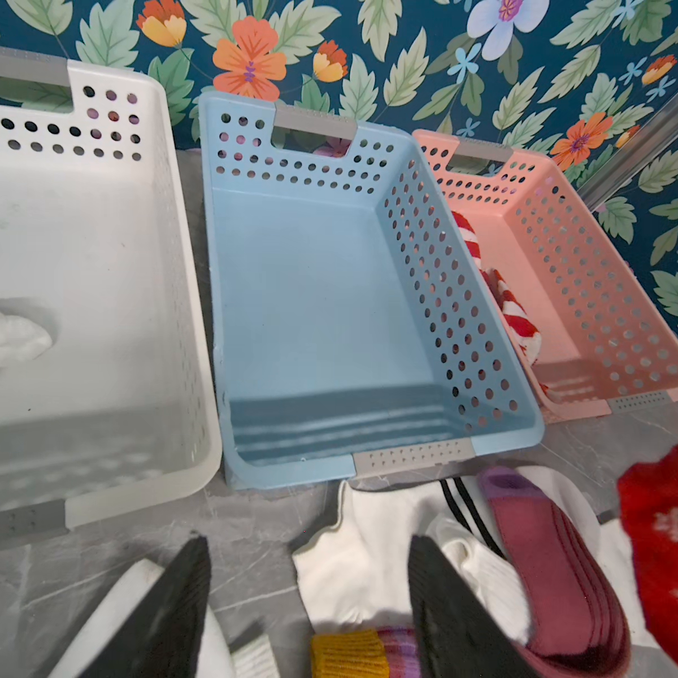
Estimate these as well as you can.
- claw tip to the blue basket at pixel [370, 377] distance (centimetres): 23.8
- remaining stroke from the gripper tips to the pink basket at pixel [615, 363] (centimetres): 28.3
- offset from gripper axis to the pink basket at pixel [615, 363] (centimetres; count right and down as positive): [31.5, 11.2]
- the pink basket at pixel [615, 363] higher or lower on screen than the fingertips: higher
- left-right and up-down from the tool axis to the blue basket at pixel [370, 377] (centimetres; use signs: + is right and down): [4.6, 8.7]
